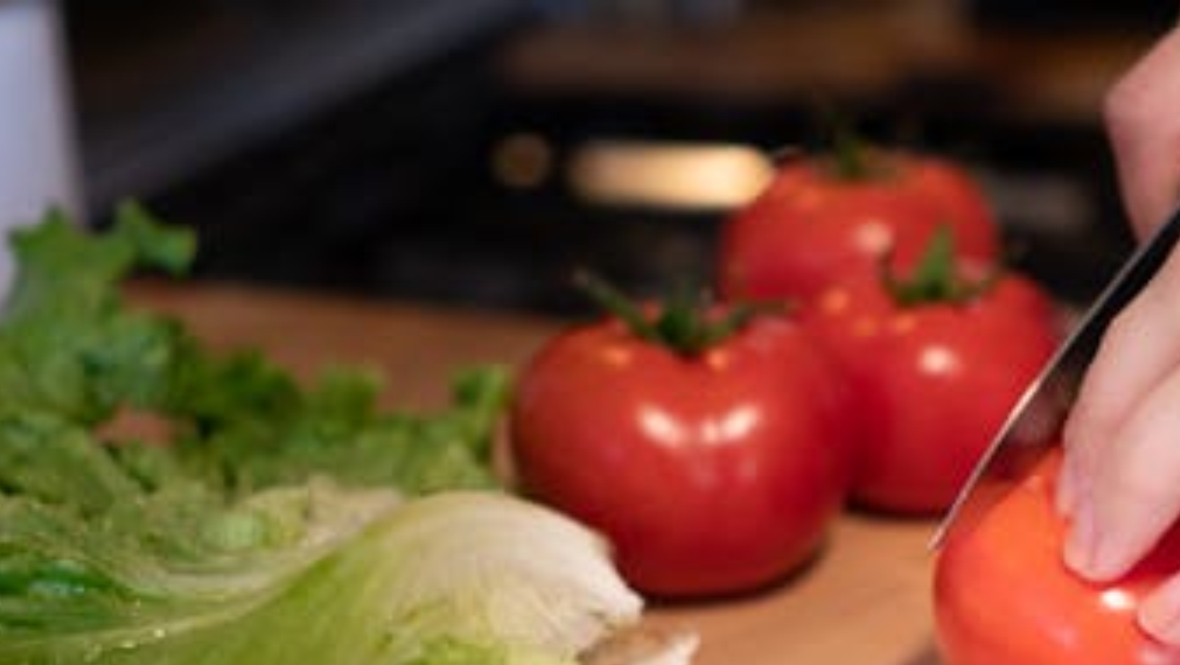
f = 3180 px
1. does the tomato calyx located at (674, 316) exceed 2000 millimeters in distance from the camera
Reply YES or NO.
NO
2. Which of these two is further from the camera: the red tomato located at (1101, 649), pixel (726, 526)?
Pixel (726, 526) is further.
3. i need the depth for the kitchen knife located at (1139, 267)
Somewhere near 65.7 centimeters.
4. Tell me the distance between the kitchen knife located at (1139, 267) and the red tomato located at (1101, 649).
Estimated: 8.6 centimeters.
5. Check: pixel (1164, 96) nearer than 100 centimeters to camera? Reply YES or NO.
YES
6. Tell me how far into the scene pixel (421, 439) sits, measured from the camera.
Approximately 76.1 centimeters.
